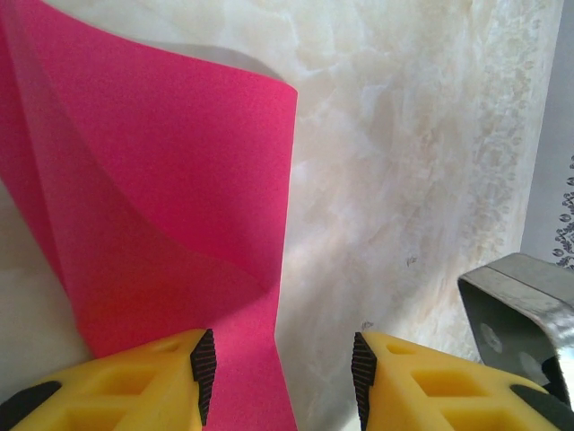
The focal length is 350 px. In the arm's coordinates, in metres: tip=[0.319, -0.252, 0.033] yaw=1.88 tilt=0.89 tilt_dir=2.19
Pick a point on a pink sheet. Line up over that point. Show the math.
Pink sheet: at (146, 157)
Spot straight below the gripper: (243, 327)
Error right in the image ≈ -0.026 m
Error up in the image ≈ 0.050 m
Image right, in the arm's axes = (cos(yaw), sin(yaw)) = (cos(1.88), sin(1.88)) = (-0.304, 0.953)
Image up, in the arm's axes = (-sin(yaw), cos(yaw)) = (-0.953, -0.304)
Move = error right * image right + error up * image up = -0.026 * (-0.304, 0.953) + 0.050 * (-0.953, -0.304) = (-0.040, -0.040) m
New position = tip + move = (0.319, -0.252) + (-0.040, -0.040) = (0.279, -0.292) m
Distance to move = sqrt((-0.040)^2 + (-0.040)^2) = 0.057 m
Lined up before moving (within 0.02 m)? 0.057 >= 0.02, so no
